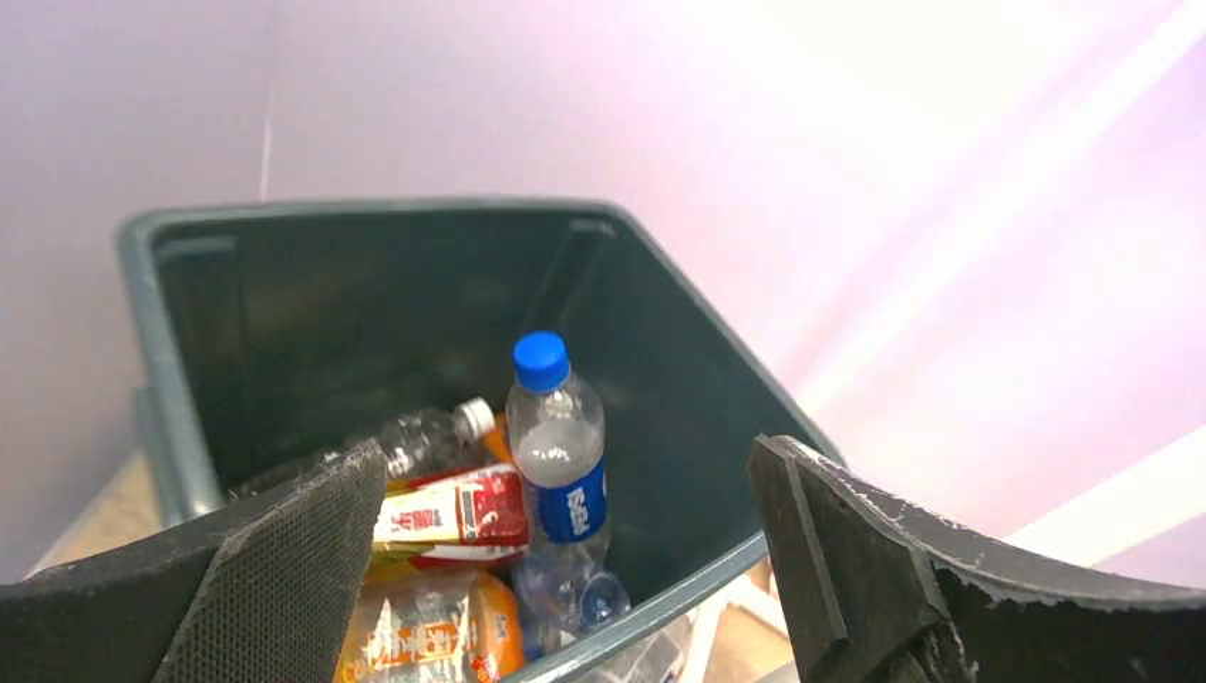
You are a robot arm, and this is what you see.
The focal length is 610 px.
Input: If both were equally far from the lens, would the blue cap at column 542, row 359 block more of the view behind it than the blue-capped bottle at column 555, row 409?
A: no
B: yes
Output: A
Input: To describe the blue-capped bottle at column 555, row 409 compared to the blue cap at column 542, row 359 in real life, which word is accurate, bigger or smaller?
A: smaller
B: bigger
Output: B
